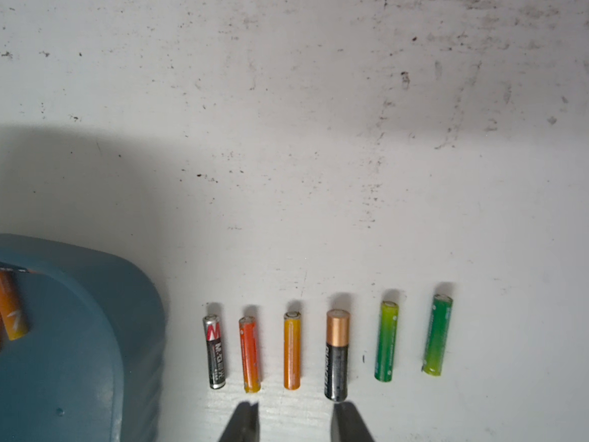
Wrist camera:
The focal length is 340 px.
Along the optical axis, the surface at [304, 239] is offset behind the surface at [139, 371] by 4 centimeters.
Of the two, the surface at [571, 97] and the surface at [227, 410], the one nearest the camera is the surface at [571, 97].
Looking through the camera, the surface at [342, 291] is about 20 centimeters away.
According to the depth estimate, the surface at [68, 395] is 22 centimeters from the camera.
